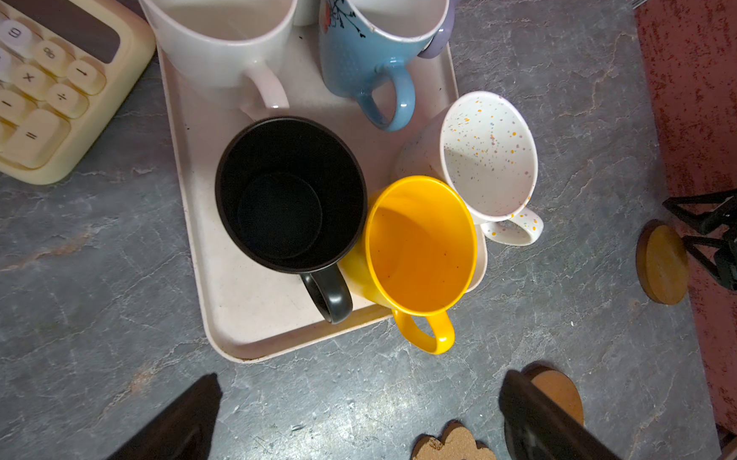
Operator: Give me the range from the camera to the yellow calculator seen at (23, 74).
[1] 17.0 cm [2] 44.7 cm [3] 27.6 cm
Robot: [1]
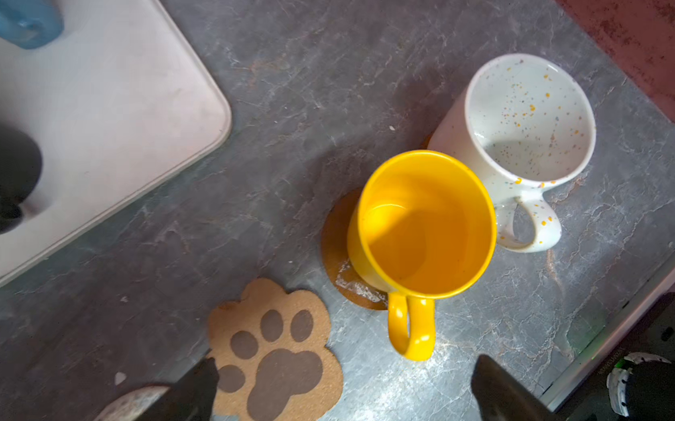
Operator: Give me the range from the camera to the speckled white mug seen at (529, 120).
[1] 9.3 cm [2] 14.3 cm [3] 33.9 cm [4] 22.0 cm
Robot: [4]
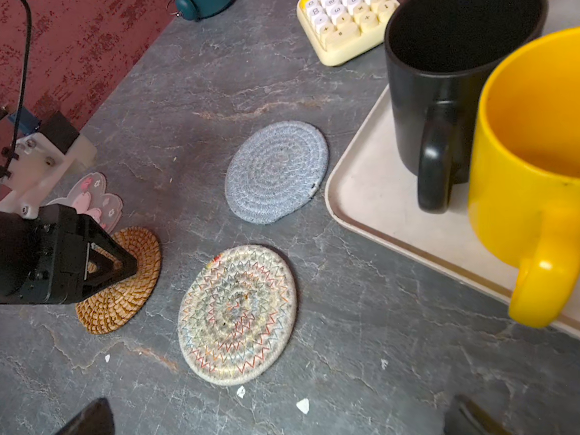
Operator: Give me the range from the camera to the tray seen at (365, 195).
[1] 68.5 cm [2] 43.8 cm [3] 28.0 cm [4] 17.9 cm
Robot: [3]
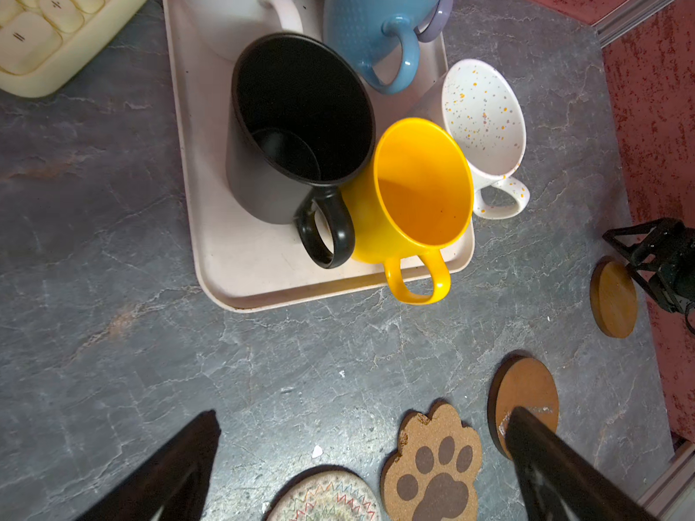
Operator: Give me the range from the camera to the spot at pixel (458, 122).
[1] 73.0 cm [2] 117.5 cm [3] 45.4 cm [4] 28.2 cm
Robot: [4]
